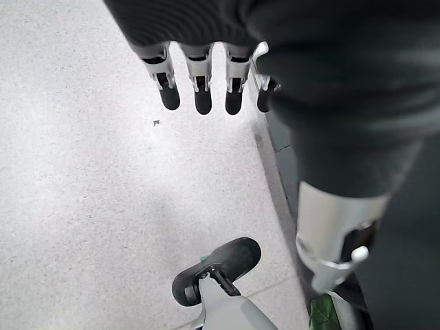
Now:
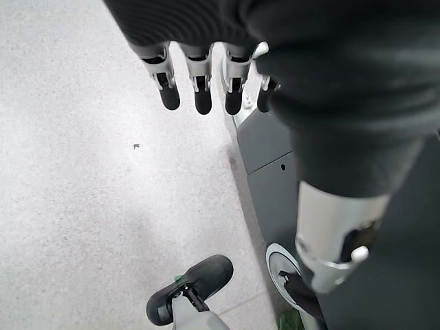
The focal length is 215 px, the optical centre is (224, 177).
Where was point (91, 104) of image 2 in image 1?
[109, 78]
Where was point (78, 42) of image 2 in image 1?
[92, 11]
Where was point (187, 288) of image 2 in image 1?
[214, 269]
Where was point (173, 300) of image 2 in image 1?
[200, 281]
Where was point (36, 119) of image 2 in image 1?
[55, 95]
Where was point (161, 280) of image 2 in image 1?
[186, 261]
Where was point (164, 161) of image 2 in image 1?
[186, 138]
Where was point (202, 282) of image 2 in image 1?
[229, 264]
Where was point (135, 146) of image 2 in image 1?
[155, 123]
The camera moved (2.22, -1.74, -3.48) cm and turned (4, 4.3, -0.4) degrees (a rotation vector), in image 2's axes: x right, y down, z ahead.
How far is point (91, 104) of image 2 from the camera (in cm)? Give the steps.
Same point in image 1: (109, 78)
Lens distortion: small
Without the rotation = (109, 78) rotated by (-4, -4.3, 0.4) degrees = (92, 91)
Disparity in y = 91 - 104 = -13 px
Pixels from centre = 91 - 177 = -86 px
Depth = (focal length × move down - pixels from centre × move ahead) / disparity = (215 × (-1.74) - (-86) × (-3.48)) / (-13) = (-374.1 - 299.28) / (-13) = -673.38 / (-13) = 51.8 cm
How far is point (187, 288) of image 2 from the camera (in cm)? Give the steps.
Same point in image 1: (214, 269)
Lens distortion: small
Without the rotation = (214, 269) rotated by (-4, -4.3, 0.4) degrees = (196, 288)
Disparity in x = 196 - 187 = 9 px, too small to triangulate
Depth ≈ 41.8 cm
